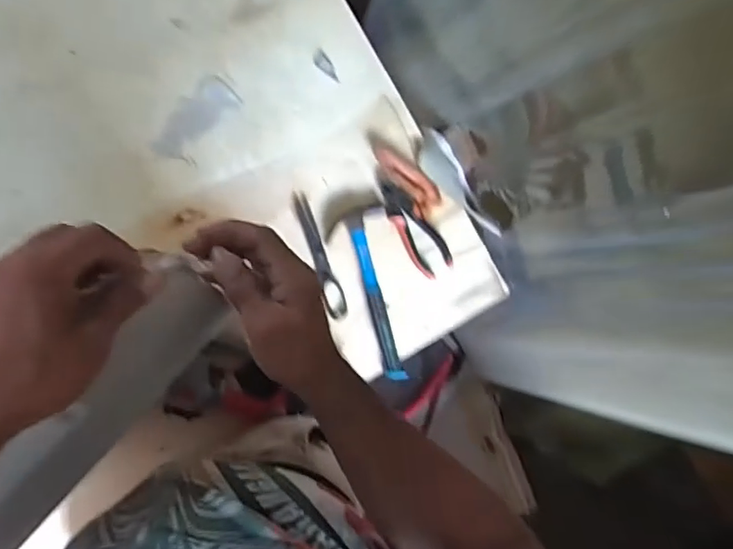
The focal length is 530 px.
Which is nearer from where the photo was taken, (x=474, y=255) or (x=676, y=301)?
(x=676, y=301)

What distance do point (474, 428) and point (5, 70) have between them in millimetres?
1281

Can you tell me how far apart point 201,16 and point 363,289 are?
1.653 feet

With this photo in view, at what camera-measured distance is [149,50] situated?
0.815 metres

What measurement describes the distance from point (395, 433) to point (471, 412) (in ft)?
3.493

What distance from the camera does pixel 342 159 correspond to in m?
0.849

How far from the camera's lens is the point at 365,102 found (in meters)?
0.860

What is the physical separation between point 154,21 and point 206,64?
10.8 cm

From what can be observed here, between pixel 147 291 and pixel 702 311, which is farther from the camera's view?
pixel 702 311

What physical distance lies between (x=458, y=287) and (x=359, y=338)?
179 mm

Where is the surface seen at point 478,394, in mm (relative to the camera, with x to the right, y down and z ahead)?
(285, 308, 1398)

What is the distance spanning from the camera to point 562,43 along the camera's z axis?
0.607 metres

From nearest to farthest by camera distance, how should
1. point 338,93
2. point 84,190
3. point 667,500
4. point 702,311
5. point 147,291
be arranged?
point 147,291, point 702,311, point 84,190, point 338,93, point 667,500

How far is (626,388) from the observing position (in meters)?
0.825

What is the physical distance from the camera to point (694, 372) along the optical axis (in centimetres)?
69.3

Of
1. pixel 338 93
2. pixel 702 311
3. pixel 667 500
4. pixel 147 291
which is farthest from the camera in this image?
pixel 667 500

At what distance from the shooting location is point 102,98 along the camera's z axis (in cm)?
79.8

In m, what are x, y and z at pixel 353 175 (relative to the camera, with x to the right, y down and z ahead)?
(-0.021, -0.158, 0.844)

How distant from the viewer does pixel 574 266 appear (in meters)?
0.869

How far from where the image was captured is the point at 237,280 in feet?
1.197

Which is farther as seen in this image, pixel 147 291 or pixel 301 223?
pixel 301 223

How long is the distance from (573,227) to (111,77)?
29.72 inches

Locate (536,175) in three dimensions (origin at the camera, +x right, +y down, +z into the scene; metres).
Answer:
(0.255, -0.150, 0.825)
